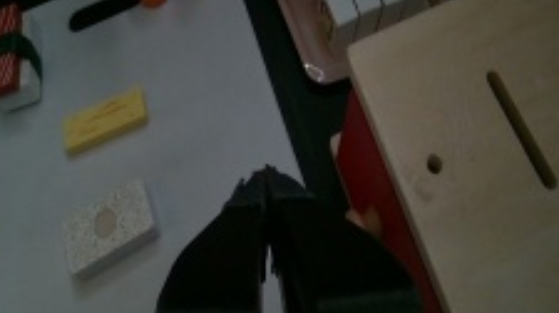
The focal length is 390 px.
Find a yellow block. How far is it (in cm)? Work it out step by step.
Pixel: (110, 117)
Edges: (64, 138), (144, 103)
Size in the image = √((144 − 64)² + (138 − 103)²) = 87 px
True size ≈ 7.5 cm
Distance from the camera = focal length × true size ÷ size in the image = 390 × 7.5 ÷ 87 = 33.6 cm
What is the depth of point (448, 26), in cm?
24.1
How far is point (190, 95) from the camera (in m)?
0.366
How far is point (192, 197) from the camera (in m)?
0.329
